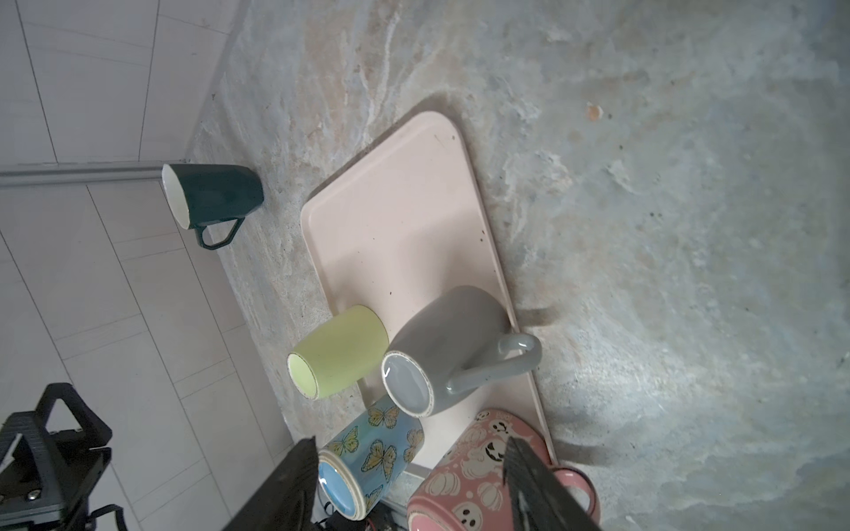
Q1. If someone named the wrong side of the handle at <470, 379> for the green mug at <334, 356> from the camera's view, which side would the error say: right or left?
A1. right

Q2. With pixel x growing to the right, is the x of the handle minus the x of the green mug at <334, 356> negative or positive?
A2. positive

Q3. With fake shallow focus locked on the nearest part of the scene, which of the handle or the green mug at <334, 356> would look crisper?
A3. the handle

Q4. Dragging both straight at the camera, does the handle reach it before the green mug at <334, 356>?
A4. yes

